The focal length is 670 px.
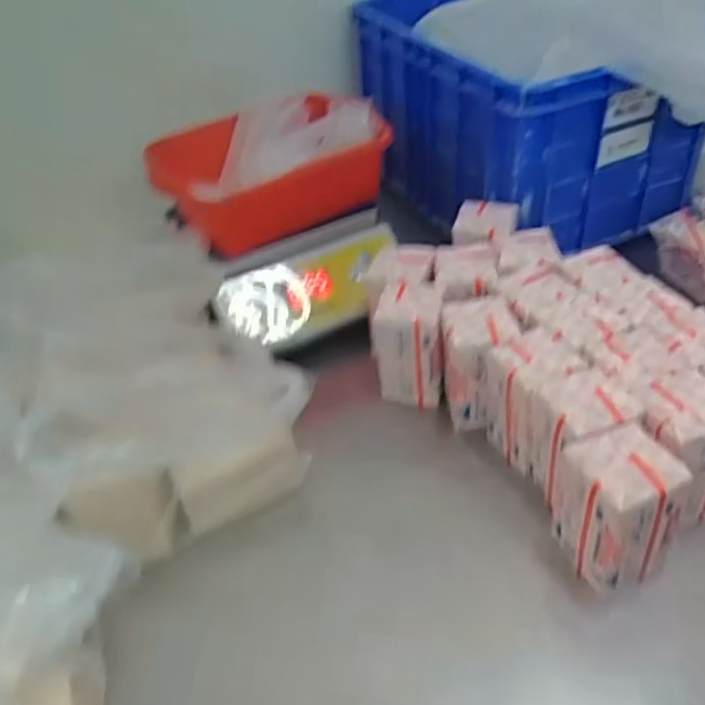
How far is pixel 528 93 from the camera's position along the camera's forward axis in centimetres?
75.8

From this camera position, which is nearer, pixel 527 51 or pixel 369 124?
pixel 369 124

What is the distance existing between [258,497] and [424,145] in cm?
56.3

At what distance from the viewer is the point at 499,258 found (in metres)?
0.750

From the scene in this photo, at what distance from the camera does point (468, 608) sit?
0.587 metres

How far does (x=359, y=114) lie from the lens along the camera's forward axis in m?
0.846

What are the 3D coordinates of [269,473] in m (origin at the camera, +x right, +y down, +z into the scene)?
(-0.081, 0.117, 0.654)

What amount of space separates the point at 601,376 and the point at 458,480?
194 millimetres

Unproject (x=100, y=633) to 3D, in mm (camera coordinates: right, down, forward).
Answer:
(-190, 212, 508)

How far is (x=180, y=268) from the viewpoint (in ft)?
2.384

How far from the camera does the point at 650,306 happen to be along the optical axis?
2.175 ft

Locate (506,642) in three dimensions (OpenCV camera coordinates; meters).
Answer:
(0.129, 0.243, 0.563)

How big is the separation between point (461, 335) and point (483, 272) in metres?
0.095

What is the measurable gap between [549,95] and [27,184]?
0.688 m

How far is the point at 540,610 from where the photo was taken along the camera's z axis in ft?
1.886

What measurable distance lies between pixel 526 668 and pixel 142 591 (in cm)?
34.1

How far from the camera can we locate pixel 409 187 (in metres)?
1.037

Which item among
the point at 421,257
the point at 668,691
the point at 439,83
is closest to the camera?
the point at 668,691

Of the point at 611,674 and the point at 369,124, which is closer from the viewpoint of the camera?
the point at 611,674

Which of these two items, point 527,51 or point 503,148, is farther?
point 527,51

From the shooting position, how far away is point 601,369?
0.604 metres

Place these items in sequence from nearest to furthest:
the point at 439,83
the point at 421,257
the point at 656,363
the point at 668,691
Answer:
the point at 668,691 → the point at 656,363 → the point at 421,257 → the point at 439,83

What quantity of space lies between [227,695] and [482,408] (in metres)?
0.360
